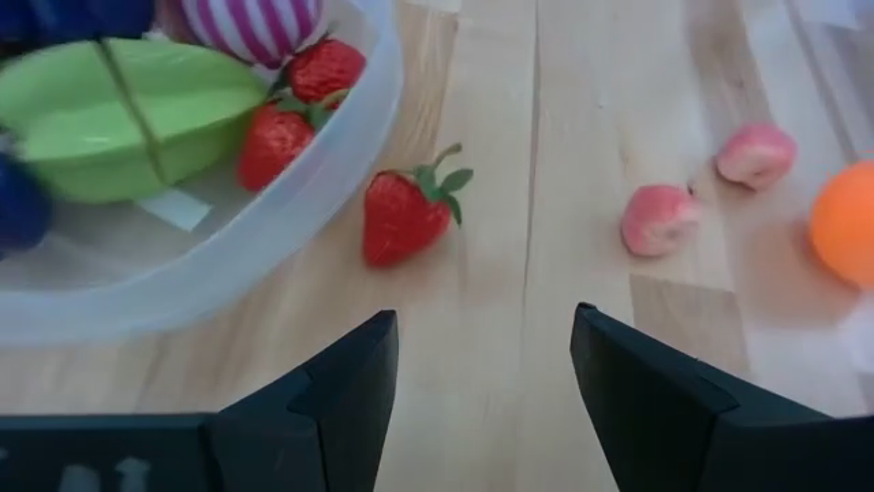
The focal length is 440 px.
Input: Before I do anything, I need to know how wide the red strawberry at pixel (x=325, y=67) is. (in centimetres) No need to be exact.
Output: My estimate is 2 centimetres.
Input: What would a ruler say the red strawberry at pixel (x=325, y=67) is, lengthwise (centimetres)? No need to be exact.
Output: 3 centimetres end to end.
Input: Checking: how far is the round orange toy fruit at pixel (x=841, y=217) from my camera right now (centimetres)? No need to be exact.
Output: Somewhere near 17 centimetres.
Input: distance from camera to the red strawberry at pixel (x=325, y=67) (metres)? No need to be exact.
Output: Close to 0.17 metres.
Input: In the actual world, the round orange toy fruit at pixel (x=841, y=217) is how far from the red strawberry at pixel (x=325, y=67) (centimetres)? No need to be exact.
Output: It comes to 21 centimetres.
